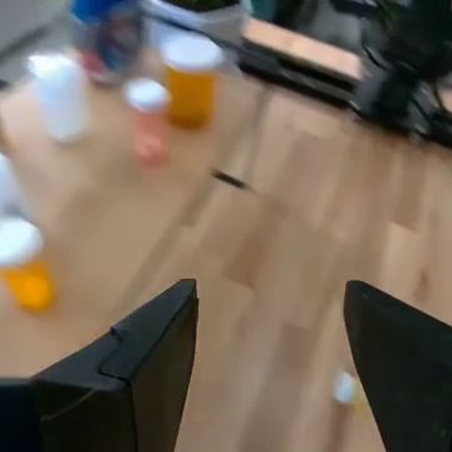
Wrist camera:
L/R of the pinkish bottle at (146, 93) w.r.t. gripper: left
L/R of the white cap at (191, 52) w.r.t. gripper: left
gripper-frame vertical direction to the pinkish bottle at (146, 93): up
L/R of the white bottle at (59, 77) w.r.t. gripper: left
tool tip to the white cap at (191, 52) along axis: 25 cm
